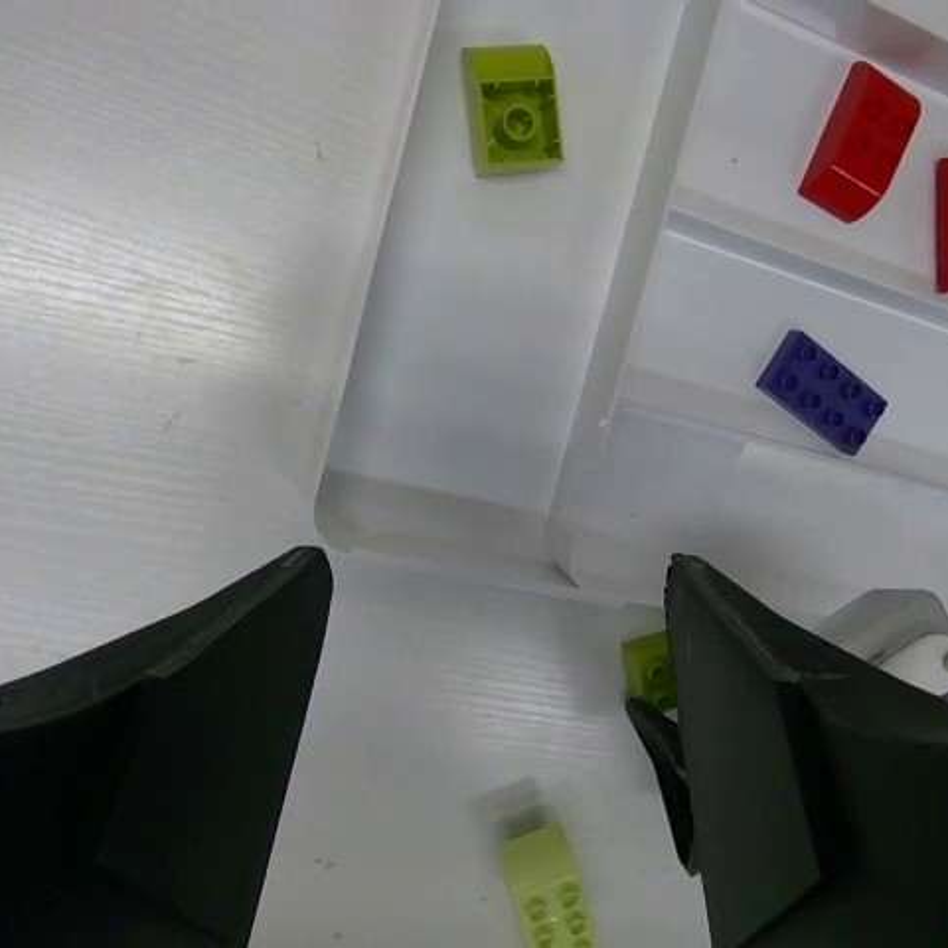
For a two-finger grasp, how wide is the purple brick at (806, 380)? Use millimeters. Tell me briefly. The estimated width of the purple brick at (806, 380) is 32 millimeters.
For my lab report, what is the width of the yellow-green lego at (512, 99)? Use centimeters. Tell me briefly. The span of the yellow-green lego at (512, 99) from edge to edge is 3.5 centimeters.
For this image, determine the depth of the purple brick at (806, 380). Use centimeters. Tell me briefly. The estimated depth of the purple brick at (806, 380) from the camera is 36.0 centimeters.
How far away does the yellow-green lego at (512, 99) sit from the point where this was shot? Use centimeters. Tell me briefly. In camera coordinates, the yellow-green lego at (512, 99) has a depth of 29.9 centimeters.
